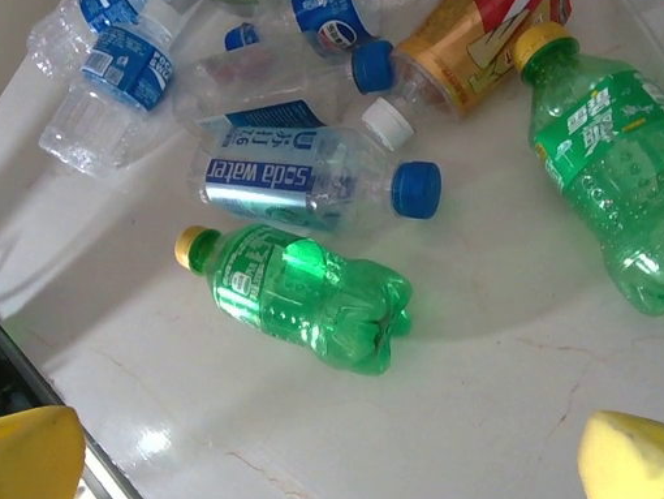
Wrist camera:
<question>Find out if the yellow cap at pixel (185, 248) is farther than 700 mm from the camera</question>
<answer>nope</answer>
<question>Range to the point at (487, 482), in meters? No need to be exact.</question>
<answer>0.26 m</answer>
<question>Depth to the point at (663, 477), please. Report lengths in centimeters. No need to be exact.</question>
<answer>7 cm</answer>
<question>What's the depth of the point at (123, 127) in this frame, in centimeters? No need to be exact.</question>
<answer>44 cm</answer>
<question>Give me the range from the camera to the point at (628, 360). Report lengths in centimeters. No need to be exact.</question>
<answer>25 cm</answer>
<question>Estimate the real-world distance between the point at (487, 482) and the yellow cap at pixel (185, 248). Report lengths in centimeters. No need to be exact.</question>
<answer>22 cm</answer>
